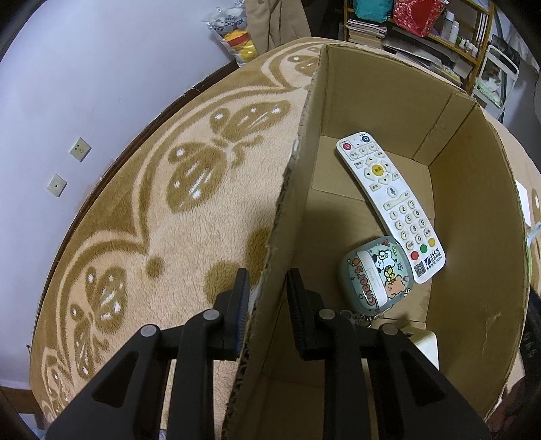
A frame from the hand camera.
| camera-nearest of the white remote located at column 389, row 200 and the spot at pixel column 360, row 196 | the white remote located at column 389, row 200 |
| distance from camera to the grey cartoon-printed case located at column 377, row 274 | 12.9 centimeters |
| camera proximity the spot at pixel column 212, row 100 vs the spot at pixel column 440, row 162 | the spot at pixel column 440, row 162 |
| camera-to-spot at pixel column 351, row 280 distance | 13.3 centimeters |
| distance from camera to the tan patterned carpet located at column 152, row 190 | 23.3 centimeters |
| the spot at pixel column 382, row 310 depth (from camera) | 12.5 centimeters |
